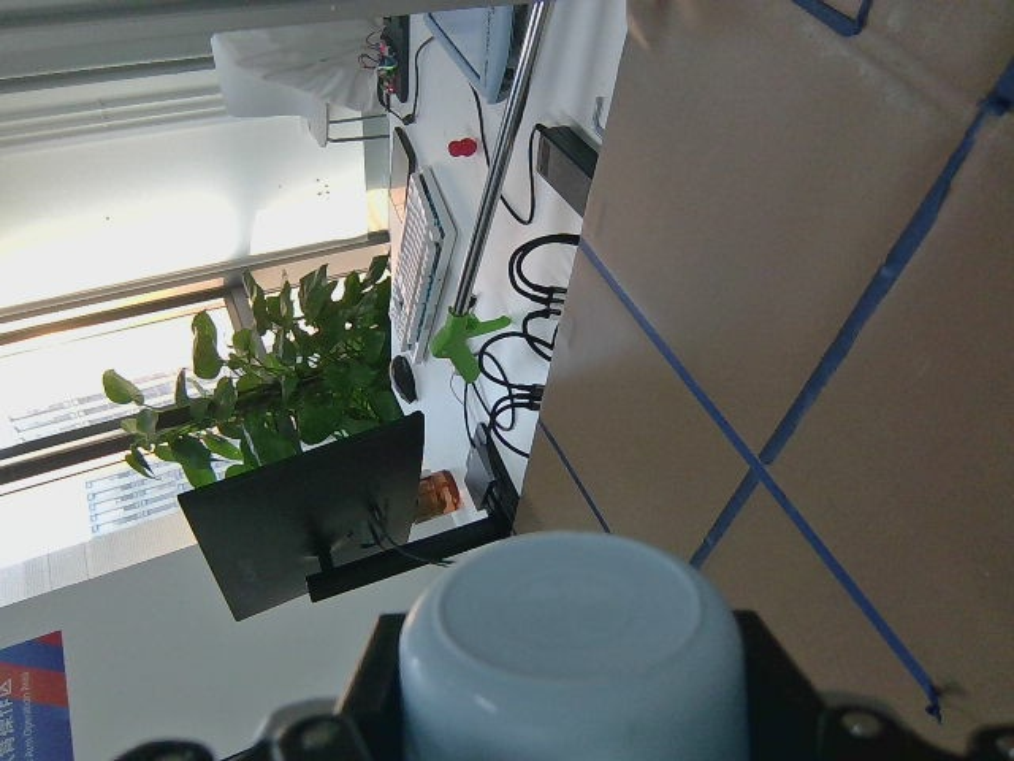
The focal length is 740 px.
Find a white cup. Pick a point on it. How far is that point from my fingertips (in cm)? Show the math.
Where the fingertips would meet: pixel (564, 646), depth ~ 16.0 cm
White cup: pixel (561, 646), depth ~ 11.2 cm
Ahead = object depth - fingertip depth = 11.2 - 16.0 = -4.8 cm
Right of the fingertips ~ -0.4 cm
Down from the fingertips ~ -1.7 cm
Distance = sqrt(ahead**2 + right**2 + down**2) = sqrt((-4.8)**2 + (-0.4)**2 + (-1.7)**2) = 5.1 cm
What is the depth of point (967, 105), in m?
0.293
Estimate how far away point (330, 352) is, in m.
2.944
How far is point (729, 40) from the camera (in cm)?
39.7
